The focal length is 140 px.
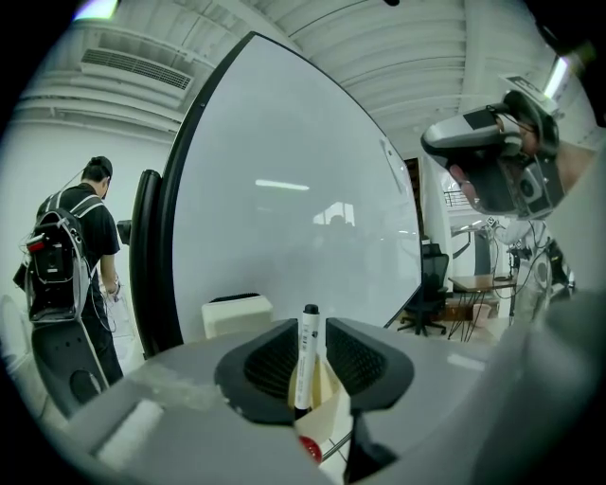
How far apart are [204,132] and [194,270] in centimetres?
16.3

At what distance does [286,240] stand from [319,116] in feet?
1.028

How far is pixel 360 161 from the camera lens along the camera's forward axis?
0.364m

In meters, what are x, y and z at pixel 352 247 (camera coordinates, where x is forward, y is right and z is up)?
(0.294, 0.099, -0.006)

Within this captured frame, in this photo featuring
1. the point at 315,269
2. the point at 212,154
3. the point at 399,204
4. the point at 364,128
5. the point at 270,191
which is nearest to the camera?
the point at 212,154

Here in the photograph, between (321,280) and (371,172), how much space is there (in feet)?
1.258

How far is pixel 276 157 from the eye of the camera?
0.192 m

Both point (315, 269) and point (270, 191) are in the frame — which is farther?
point (315, 269)

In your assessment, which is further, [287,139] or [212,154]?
[287,139]

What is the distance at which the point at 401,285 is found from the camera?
1.613 feet

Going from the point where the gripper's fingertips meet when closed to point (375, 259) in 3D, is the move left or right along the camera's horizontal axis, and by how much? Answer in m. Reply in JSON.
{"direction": "right", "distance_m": 0.177}

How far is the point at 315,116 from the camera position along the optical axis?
0.864ft

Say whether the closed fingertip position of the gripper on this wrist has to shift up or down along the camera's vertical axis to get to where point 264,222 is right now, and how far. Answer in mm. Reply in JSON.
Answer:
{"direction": "up", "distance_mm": 82}

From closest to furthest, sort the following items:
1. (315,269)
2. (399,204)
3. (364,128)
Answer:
(315,269) < (364,128) < (399,204)

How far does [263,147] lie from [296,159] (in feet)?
0.198

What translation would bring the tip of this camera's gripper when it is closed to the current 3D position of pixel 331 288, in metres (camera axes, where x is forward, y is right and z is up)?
(0.130, 0.037, -0.022)

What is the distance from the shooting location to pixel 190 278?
114 mm

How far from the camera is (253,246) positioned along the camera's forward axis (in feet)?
0.533

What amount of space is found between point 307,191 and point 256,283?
16.1 cm

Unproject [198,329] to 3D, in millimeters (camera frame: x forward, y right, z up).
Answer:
(112, -108, -85)

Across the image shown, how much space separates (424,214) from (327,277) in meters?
2.976

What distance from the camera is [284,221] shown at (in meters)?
0.194

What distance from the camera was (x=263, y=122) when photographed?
7.09 inches

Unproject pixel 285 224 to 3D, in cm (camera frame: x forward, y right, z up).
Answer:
(19.5, -2.8, 2.9)

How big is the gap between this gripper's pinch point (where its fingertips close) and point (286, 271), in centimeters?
8.7

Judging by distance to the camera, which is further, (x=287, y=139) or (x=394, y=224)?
(x=394, y=224)

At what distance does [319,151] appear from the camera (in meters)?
0.258
